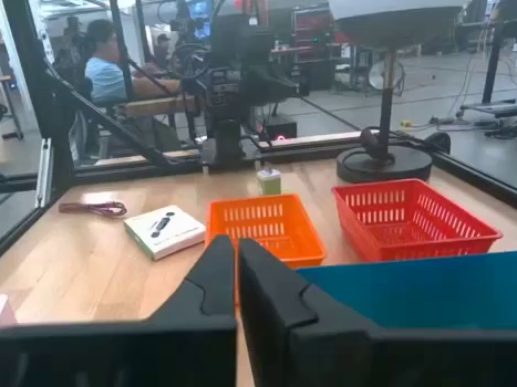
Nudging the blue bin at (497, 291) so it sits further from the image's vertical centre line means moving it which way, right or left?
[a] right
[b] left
[a] right
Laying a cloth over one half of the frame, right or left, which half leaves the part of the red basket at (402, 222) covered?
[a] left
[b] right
[b] right
